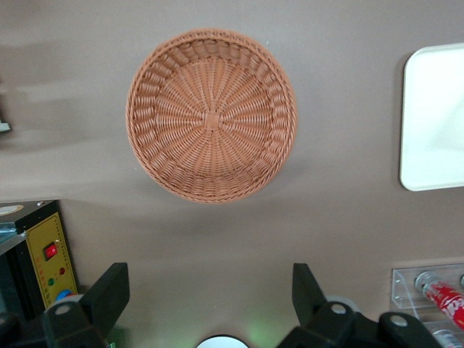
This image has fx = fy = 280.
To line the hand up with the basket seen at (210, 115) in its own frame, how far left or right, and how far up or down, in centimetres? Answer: The gripper should go 2.9 cm left and 10.6 cm up.
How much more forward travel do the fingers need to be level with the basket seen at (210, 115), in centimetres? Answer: Looks like 37.7 cm.
